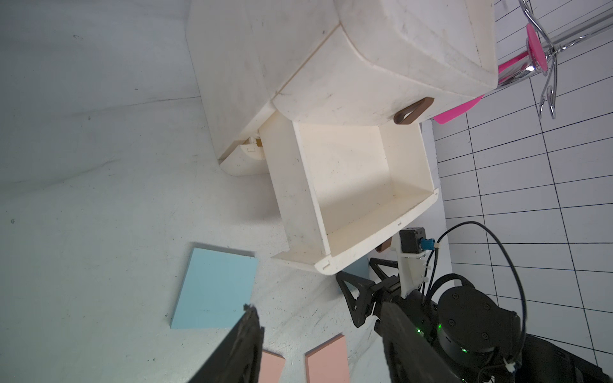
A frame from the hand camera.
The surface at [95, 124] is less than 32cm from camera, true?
Yes
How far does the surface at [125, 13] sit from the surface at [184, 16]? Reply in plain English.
Between the surface at [184, 16] and the surface at [125, 13], the distance is 6.4cm.
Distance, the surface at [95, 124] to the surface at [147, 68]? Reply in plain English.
The direct distance between the surface at [95, 124] and the surface at [147, 68] works out to 8.2cm.
